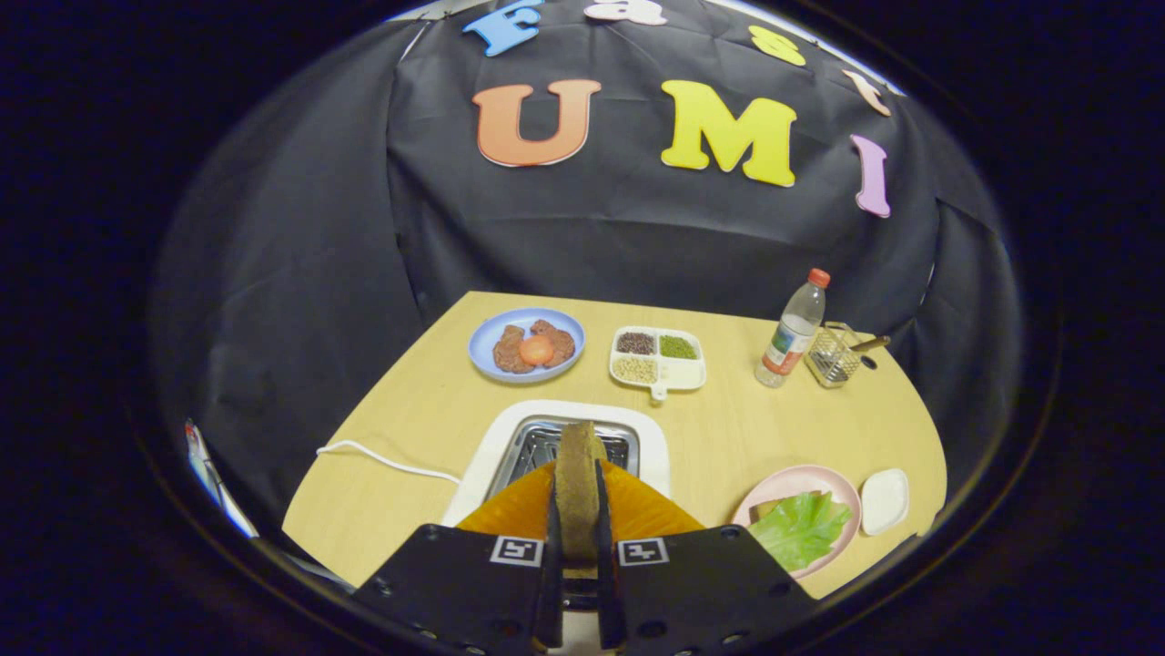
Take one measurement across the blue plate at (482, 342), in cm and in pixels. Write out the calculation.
Physical size: about 20.7 cm
Edges: (470, 357), (585, 333)
Size in the image = sqrt((585 - 470)^2 + (357 - 333)^2) = 117 px
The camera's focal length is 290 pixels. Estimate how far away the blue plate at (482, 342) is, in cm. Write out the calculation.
Depth = focal length * physical size / size in the image = 290 * 20.7 / 117 = 51.3 cm
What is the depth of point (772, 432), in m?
0.355
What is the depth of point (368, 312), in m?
0.611
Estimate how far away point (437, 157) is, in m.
0.526
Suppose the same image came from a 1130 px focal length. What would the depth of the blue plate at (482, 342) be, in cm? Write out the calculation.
Depth = focal length * physical size / size in the image = 1130 * 20.7 / 117 = 199.9 cm
